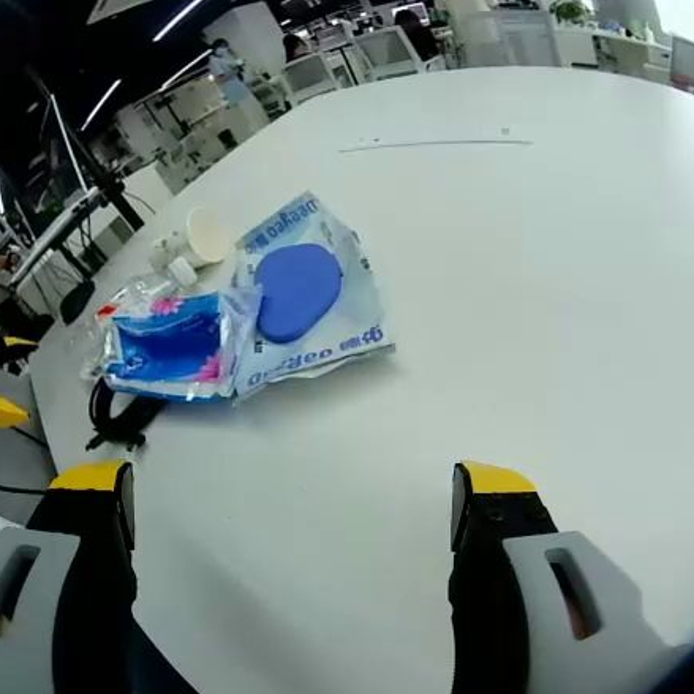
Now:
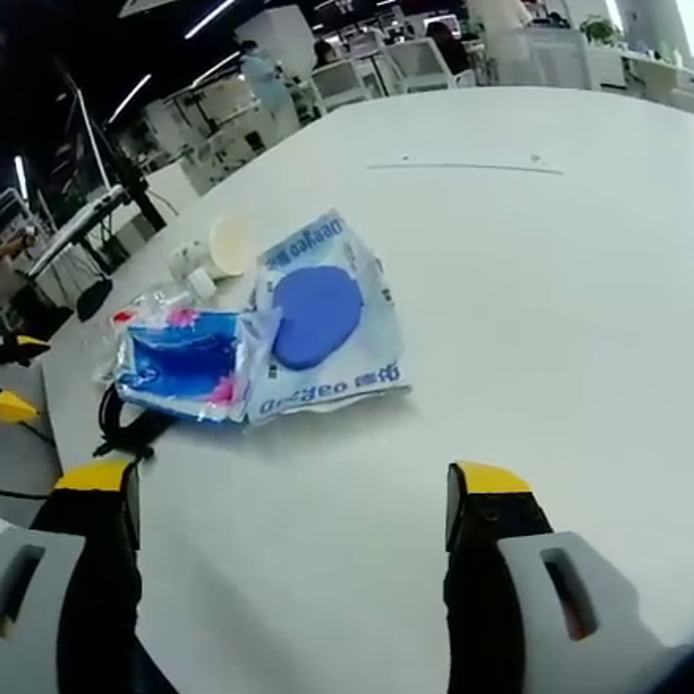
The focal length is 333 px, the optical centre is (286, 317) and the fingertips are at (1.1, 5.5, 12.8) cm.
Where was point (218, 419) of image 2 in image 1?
[207, 396]
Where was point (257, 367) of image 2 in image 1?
[243, 342]
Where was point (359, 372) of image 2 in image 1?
[343, 337]
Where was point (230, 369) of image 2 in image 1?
[215, 347]
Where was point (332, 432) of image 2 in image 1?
[320, 397]
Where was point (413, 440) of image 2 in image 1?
[401, 399]
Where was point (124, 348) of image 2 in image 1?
[110, 339]
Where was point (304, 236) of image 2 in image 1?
[281, 218]
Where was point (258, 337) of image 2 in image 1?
[241, 312]
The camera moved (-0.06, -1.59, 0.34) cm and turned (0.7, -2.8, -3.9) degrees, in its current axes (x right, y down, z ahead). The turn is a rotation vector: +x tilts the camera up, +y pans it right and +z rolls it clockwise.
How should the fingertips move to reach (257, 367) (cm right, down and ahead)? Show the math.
Match in image 1: (243, 342)
Lens distortion: small
With the camera's turn undone = (243, 342) rotated by (-0.7, 2.8, 3.9) degrees = (258, 344)
Shift in y = 344 - 367 = -23 px
Pixels from centre = 344 - 317 = 27 px
Depth = (focal length * move down - pixels from centre * move ahead) / shift = (333 * (-1.59) - 27 * 0.34) / (-23) = (-529.47 - 9.18) / (-23) = -538.65 / (-23) = 23.4 cm
Right of the camera = (x - centre x) * depth / focal length = (257 - 286) * 23.4 / 333 = -2.0 cm
Down from the camera = (y - centre y) * depth / focal length = (367 - 317) * 23.4 / 333 = 3.5 cm
From the fingertips = (right, down, depth) - fingertips = (-2.0, 3.5, 23.4) - (1.1, 5.5, 12.8) = (-3.1, -2.0, 10.6) cm
Between the fingers? no
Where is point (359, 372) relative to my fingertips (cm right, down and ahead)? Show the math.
Match in image 1: (343, 337)
Lens distortion: small
With the camera's turn undone = (343, 337) rotated by (-0.7, 2.8, 3.9) degrees = (358, 346)
Shift in y = 346 - 372 = -26 px
Pixels from centre = 346 - 317 = 29 px
Depth = (focal length * move down - pixels from centre * move ahead) / shift = (333 * (-1.59) - 29 * 0.34) / (-26) = (-529.47 - 9.86) / (-26) = -539.33 / (-26) = 20.7 cm
Right of the camera ~ 4.7 cm
Down from the camera ~ 3.5 cm
From the fingertips = (right, down, depth) - fingertips = (4.7, 3.5, 20.7) - (1.1, 5.5, 12.8) = (3.6, -2.0, 7.9) cm
Between the fingers? no
